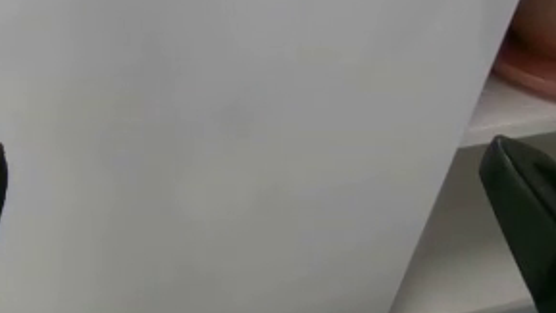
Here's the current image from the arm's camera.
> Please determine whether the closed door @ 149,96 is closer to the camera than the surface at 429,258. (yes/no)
Yes.
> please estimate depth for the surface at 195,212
Approximately 43.5 centimeters.
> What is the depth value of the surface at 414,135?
Approximately 47.2 centimeters.
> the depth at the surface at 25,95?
Approximately 32.7 centimeters.
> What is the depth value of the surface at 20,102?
Approximately 33.0 centimeters.
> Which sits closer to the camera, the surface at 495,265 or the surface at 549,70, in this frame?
The surface at 549,70.
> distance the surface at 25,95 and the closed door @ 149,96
Approximately 6.8 centimeters.
